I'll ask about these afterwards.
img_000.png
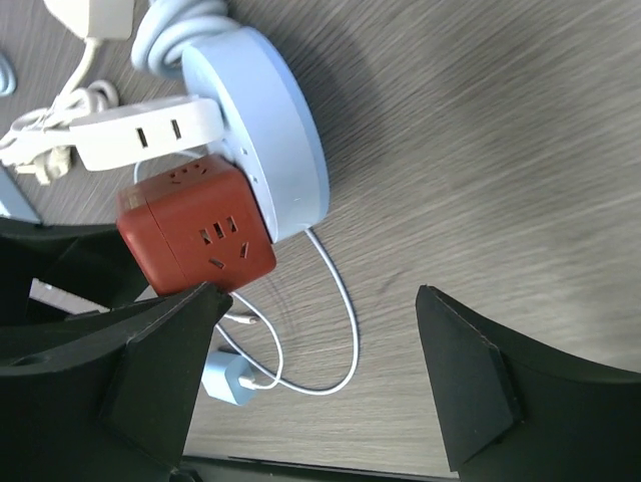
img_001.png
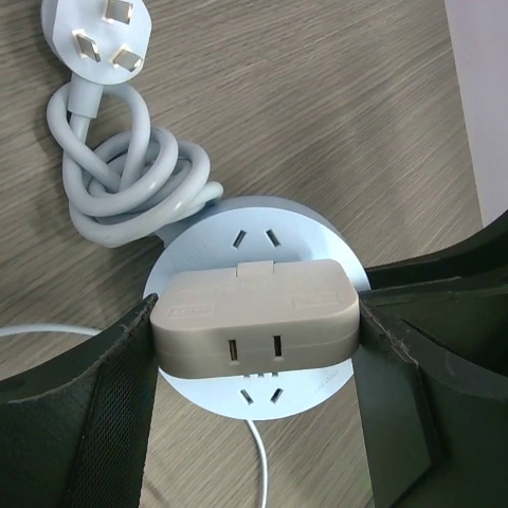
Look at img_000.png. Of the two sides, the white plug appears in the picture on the left.
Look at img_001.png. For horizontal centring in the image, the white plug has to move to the right.
